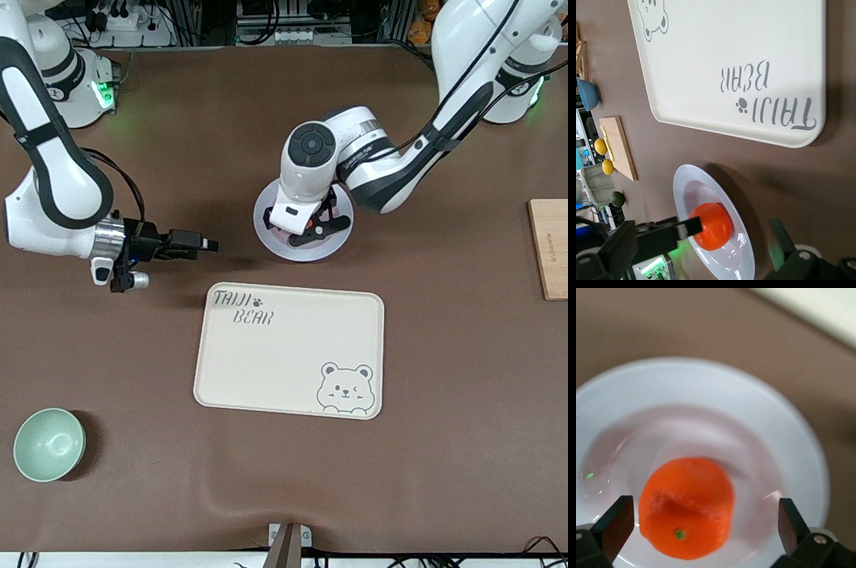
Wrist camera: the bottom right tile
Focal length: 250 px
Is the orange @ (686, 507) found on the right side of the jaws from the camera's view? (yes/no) no
